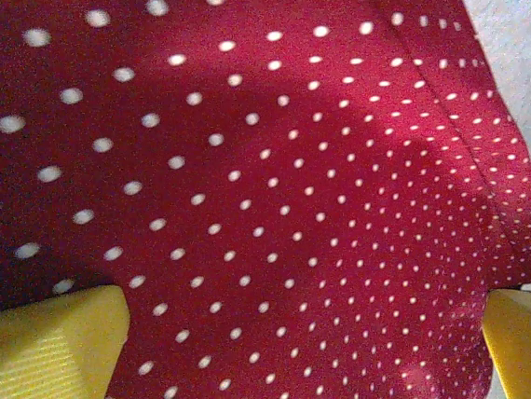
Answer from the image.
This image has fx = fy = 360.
red skirt in frame ... yes
